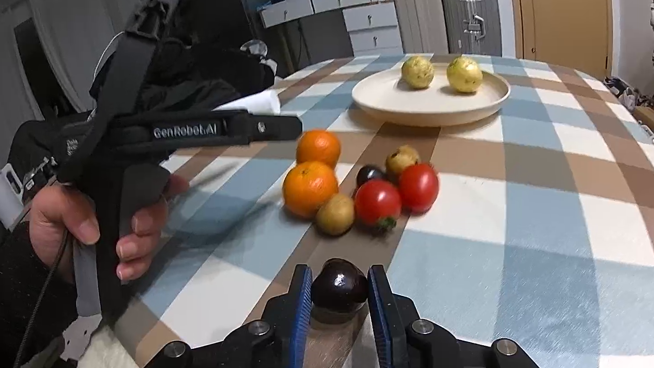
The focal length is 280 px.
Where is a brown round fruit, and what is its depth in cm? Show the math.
Position in the image: (336, 214)
Endpoints: (321, 231), (352, 200)
Size in pixels = sqrt((352 - 321)**2 + (231 - 200)**2) = 44 px
True size ~ 2.9 cm
Depth = focal length * true size / size in pixels = 280 * 2.9 / 44 = 18.5 cm
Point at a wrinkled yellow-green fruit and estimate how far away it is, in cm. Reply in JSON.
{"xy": [417, 70], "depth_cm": 34.8}
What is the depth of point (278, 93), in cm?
53.4
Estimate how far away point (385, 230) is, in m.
0.187
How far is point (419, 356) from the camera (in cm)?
6.9
